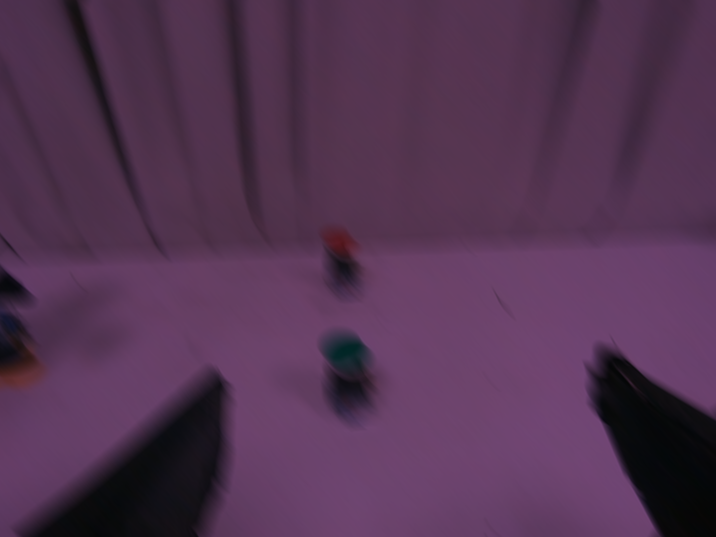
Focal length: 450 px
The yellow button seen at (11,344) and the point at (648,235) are 0.860 m apart.
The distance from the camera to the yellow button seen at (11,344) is 0.455 m.
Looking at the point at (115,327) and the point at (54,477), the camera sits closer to the point at (54,477).
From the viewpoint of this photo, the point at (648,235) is 0.707 m away.
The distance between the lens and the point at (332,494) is 0.354 m.
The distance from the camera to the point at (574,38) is 0.543 m.
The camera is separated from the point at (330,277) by 0.586 m.
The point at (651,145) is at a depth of 0.603 m.
